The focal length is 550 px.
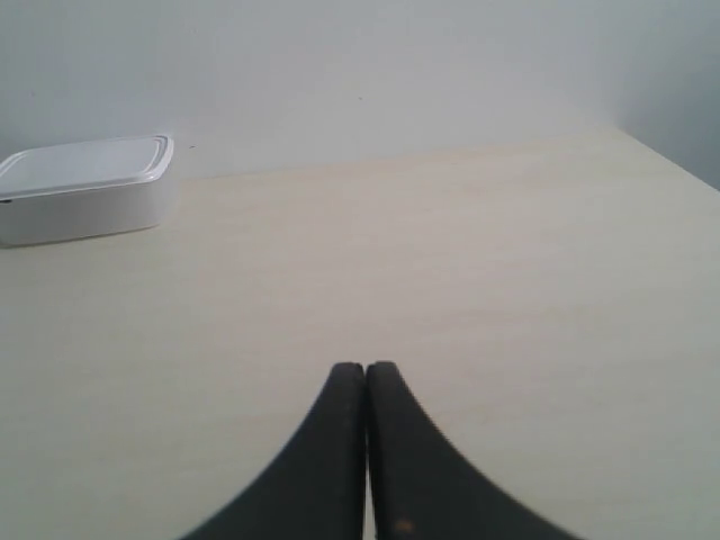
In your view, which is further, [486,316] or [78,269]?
[78,269]

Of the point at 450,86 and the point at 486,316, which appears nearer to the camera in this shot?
the point at 486,316

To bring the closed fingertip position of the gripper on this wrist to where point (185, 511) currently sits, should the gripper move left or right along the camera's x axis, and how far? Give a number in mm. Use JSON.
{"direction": "left", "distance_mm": 96}

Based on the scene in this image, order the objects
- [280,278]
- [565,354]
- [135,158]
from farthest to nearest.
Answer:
[135,158], [280,278], [565,354]

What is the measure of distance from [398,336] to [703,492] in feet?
0.671

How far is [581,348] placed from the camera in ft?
1.294

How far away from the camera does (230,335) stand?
0.431 metres

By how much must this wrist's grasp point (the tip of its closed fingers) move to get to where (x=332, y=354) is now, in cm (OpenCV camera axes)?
(-2.0, 4.3, 28.4)

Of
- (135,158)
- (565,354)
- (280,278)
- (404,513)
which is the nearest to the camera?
(404,513)

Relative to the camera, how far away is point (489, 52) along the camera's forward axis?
666 millimetres

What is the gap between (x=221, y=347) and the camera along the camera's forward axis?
0.420 meters

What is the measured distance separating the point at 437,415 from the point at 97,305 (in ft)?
1.008

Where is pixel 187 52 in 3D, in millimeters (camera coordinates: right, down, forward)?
(-193, -222, 630)

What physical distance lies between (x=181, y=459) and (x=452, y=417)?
6.57 inches

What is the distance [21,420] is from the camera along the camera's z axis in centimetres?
37.1

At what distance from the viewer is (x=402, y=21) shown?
0.636 metres

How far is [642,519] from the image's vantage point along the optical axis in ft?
0.940

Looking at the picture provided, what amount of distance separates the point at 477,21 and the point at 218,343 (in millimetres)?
471

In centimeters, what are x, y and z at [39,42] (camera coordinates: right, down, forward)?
(-34.8, -22.6, 61.2)

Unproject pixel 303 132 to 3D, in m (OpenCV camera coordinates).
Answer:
(-0.069, -0.146, 0.692)

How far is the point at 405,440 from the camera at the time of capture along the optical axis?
0.084 meters

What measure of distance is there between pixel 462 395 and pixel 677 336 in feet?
0.546

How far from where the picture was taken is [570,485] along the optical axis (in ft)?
1.000

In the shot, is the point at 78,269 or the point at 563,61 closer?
the point at 78,269

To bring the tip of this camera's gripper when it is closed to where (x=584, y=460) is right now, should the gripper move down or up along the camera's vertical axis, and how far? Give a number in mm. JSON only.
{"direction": "down", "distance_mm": 86}

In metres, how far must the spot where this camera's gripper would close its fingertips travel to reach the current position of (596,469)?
0.249

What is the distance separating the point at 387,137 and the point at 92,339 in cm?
42.2
